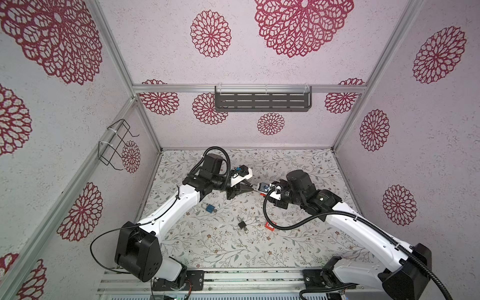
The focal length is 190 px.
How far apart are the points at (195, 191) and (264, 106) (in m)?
0.61
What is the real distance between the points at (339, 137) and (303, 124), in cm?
26.5
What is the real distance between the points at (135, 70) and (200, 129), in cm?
43.6
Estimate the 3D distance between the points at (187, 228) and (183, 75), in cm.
74.1
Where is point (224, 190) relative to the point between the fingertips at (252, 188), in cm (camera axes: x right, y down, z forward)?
-10.7, 0.1, -6.0
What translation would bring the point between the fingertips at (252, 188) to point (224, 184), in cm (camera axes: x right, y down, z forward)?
-10.3, -2.2, -7.3
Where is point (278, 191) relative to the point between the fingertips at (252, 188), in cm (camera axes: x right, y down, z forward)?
8.5, -0.1, -10.2
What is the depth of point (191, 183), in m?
0.58
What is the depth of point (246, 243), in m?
0.86
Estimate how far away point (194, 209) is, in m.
0.96
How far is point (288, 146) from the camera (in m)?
1.27
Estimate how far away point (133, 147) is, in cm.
99.6
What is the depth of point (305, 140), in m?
1.25
